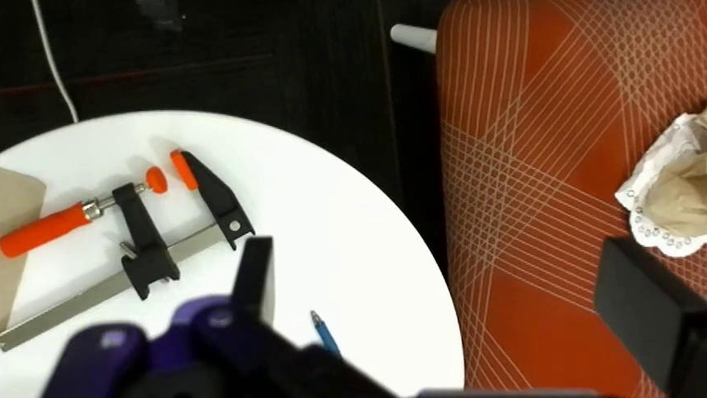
Q1. Length of the straight line joining the spot at pixel (592, 94) and the spot at pixel (138, 40), in centimeters?
A1. 79.7

Q2. what's the real distance the spot at pixel (96, 116) to the spot at pixel (116, 182)
In centimeters, please.
A2. 66.1

Q3. If you measured from the camera, would the spot at pixel (96, 116) or the spot at pixel (116, 182) be closer?
A3. spot at pixel (116, 182)

Q4. What's the camera's distance to the spot at pixel (258, 210), in centimeters?
A4. 57.2

Q5. What's the camera's distance to the spot at pixel (214, 223), in centimeters?
A5. 55.1

